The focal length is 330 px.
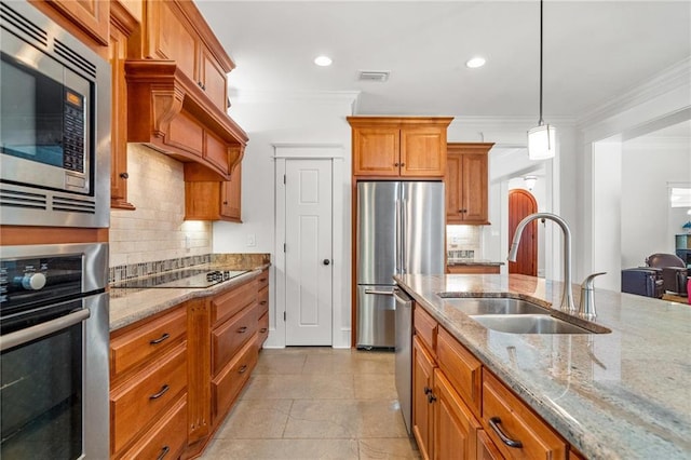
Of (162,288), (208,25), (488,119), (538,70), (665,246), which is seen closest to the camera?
(162,288)

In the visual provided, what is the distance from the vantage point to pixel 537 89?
11.9 feet

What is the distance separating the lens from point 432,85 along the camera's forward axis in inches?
140

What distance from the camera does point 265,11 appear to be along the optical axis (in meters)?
2.38

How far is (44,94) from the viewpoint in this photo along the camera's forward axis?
33.3 inches

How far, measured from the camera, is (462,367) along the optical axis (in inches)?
43.6

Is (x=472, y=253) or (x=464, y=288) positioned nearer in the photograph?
(x=464, y=288)

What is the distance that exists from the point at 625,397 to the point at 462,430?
61 centimetres

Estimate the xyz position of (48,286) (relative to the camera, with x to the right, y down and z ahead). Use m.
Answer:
(-0.76, 0.14, 0.85)

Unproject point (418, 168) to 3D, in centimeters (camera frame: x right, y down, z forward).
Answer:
(81, -68, 371)

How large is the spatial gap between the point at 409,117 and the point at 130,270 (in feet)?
9.76

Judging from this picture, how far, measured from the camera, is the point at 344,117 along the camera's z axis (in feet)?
12.2

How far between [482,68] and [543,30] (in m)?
0.63

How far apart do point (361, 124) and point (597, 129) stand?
3103mm

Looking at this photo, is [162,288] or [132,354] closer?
[132,354]

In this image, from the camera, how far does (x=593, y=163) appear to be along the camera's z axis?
4387mm

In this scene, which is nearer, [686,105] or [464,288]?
[464,288]

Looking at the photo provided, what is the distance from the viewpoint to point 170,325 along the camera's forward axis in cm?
155

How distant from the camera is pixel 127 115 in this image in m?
1.75

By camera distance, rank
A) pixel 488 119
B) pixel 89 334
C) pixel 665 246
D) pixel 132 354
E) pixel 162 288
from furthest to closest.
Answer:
pixel 665 246
pixel 488 119
pixel 162 288
pixel 132 354
pixel 89 334

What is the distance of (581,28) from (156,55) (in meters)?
3.03

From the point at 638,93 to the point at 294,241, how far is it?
4.12 m

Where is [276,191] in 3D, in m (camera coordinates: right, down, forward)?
(-0.76, -0.42, 3.71)
